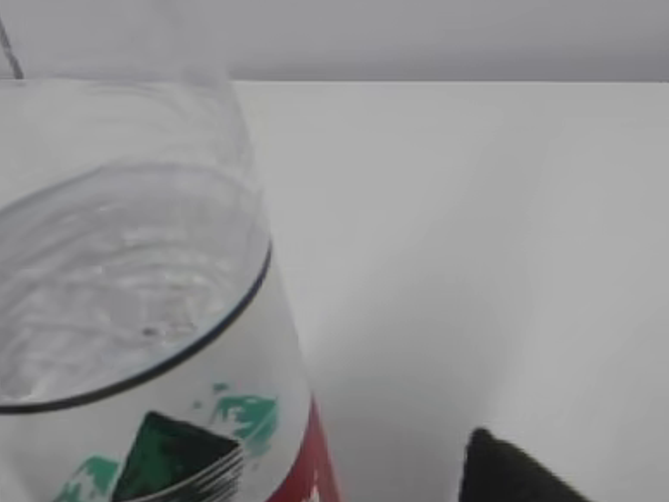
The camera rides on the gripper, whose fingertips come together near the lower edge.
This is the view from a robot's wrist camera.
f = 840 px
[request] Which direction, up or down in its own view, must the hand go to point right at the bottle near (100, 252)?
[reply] Up
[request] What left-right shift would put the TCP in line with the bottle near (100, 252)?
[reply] Left by 1.5 centimetres
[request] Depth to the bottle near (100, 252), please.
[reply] 11.3 centimetres
